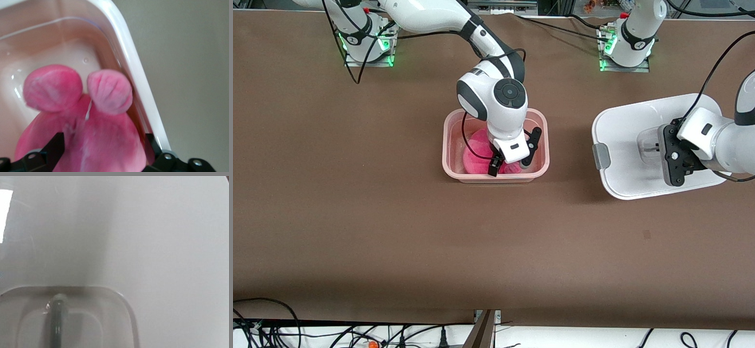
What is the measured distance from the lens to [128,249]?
19.8 centimetres

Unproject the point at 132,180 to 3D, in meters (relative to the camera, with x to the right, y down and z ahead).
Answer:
(0.010, -0.048, 0.186)

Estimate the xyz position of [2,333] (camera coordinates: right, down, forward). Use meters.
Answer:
(-0.068, 0.044, 0.180)

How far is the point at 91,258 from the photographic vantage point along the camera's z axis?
0.632ft

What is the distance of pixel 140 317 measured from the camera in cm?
20.3

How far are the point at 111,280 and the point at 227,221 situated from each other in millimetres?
79

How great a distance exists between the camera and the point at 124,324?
0.201 metres

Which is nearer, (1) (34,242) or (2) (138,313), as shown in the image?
(1) (34,242)

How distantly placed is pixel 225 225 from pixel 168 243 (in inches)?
1.39

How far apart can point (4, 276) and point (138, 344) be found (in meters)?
0.095

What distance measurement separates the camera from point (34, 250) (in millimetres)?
180

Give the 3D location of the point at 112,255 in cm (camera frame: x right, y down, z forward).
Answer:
(-0.2, -0.4, 19.6)

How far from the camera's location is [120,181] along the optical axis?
184 mm

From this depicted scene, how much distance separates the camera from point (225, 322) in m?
0.202

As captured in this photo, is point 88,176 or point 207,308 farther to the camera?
point 207,308

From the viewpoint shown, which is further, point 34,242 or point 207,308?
point 207,308

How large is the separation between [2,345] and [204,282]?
0.131 meters

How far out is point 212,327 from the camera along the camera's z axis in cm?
20.3

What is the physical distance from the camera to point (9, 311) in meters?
0.181

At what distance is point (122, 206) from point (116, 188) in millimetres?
11

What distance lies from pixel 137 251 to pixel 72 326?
0.062 meters
